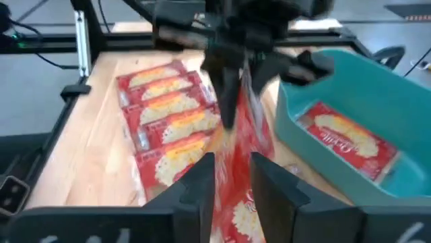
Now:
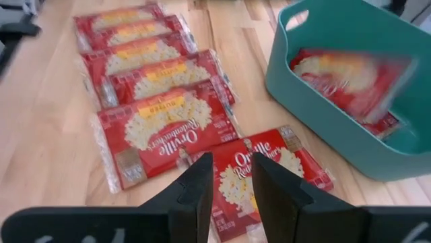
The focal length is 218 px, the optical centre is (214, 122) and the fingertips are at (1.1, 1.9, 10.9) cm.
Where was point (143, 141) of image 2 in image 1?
[169, 178]
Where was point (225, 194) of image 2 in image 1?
[238, 225]
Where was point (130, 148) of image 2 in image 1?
[158, 184]
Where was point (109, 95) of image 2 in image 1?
[142, 141]
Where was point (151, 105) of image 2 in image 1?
[176, 148]
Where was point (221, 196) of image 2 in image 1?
[233, 227]
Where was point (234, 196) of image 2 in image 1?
[245, 228]
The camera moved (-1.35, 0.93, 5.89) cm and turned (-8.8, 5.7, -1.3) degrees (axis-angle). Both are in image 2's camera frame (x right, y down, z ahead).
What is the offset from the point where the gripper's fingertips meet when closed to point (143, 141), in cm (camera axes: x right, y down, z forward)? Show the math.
In image 1: (169, 178)
Lens distortion: small
Without the rotation = (169, 178) rotated by (8.8, -5.7, 1.3) degrees = (146, 143)
Parallax in x = 146 - 143 = 3 px, too small to triangulate
Depth by eye ≈ 26.7 cm
Right of the camera = (x - centre x) · depth / focal length = (143 - 214) · 26.7 / 218 = -8.7 cm
Down from the camera = (y - centre y) · depth / focal length = (141 - 122) · 26.7 / 218 = 2.3 cm
Offset = (right, down, depth) - fingertips = (-8.7, 2.3, 26.7) - (1.1, 1.9, 10.9) = (-9.8, 0.4, 15.8) cm
Between the fingers? no
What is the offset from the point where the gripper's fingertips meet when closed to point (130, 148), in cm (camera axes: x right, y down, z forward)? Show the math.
In image 1: (158, 184)
Lens distortion: small
Without the rotation = (158, 184) rotated by (8.8, -5.7, 1.3) degrees = (135, 149)
Parallax in x = 135 - 130 = 5 px, too small to triangulate
Depth by eye ≈ 26.2 cm
Right of the camera = (x - centre x) · depth / focal length = (130 - 214) · 26.2 / 218 = -10.1 cm
Down from the camera = (y - centre y) · depth / focal length = (148 - 122) · 26.2 / 218 = 3.1 cm
Offset = (right, down, depth) - fingertips = (-10.1, 3.1, 26.2) - (1.1, 1.9, 10.9) = (-11.2, 1.2, 15.3) cm
Between the fingers? no
